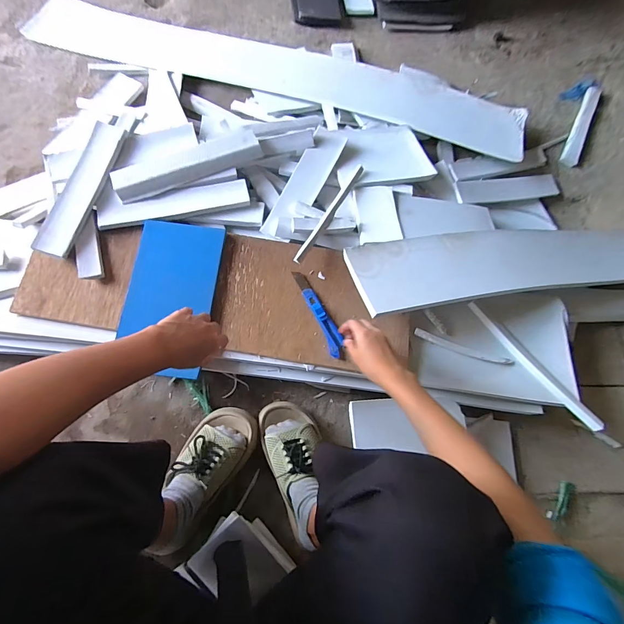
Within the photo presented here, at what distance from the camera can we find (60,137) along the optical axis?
808mm

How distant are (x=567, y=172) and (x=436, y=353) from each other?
2.120ft

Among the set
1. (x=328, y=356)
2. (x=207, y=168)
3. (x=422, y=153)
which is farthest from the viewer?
(x=422, y=153)

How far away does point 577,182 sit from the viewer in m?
0.890

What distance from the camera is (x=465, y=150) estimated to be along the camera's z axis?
0.888 metres

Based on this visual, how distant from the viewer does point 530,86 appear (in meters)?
1.017

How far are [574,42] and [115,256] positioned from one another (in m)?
1.382

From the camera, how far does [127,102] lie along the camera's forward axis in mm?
853

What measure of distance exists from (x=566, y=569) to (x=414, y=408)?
186mm

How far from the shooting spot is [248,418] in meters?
0.598

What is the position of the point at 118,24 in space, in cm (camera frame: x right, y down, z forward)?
(-54.5, -80.4, 98.3)

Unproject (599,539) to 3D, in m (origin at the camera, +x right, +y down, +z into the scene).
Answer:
(0.504, 0.403, 0.631)

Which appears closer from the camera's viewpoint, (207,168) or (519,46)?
(207,168)

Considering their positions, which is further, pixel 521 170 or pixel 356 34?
pixel 356 34

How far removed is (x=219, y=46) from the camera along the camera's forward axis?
95.4 cm

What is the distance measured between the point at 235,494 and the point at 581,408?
60.4 centimetres

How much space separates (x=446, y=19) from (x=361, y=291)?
0.957 meters

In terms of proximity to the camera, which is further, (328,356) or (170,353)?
(328,356)

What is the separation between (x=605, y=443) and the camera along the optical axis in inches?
27.21

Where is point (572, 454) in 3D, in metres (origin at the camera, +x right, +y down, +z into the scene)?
(0.495, 0.275, 0.686)

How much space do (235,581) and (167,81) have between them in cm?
106.1

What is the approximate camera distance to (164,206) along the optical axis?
67.6 cm

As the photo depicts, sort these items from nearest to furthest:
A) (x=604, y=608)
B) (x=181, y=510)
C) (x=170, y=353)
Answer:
(x=604, y=608) → (x=170, y=353) → (x=181, y=510)
